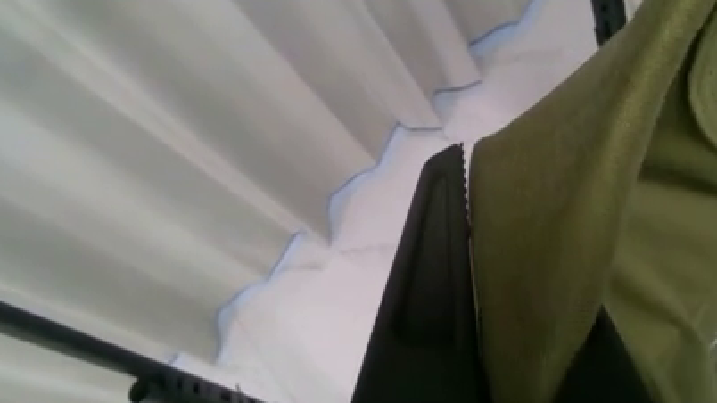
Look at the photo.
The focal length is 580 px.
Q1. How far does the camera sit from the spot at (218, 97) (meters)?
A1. 1.22

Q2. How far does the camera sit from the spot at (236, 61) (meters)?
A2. 1.20

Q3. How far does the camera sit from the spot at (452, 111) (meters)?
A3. 1.53

